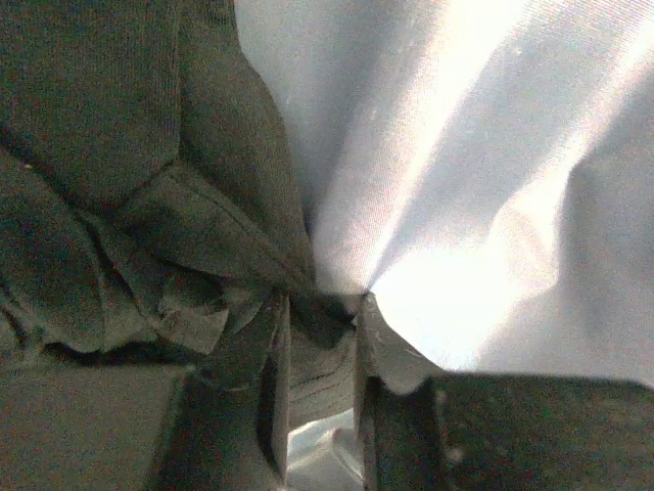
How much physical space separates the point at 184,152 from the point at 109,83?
0.085 feet

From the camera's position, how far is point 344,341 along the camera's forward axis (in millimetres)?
150

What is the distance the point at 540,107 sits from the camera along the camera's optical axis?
120 mm

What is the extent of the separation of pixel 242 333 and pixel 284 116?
0.063 metres

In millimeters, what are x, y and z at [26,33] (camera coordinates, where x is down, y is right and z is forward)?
(-52, -73, 95)

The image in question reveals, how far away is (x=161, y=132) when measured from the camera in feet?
0.374

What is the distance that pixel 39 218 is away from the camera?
11.8 cm

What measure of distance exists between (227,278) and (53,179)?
0.059 meters

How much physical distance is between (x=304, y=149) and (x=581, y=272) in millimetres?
114

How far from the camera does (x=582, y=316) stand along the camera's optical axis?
155mm

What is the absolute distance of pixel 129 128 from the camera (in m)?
0.112

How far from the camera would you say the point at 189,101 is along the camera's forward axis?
0.112 m

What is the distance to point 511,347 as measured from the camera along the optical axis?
0.570ft

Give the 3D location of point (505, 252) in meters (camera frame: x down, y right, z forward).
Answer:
(0.001, 0.068, 0.152)

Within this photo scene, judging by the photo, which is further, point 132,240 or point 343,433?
point 343,433

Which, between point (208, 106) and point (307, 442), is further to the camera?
point (307, 442)

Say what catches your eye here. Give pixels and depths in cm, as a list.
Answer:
- dark cloth [103,153]: 11.4 cm

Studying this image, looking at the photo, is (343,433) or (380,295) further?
(343,433)
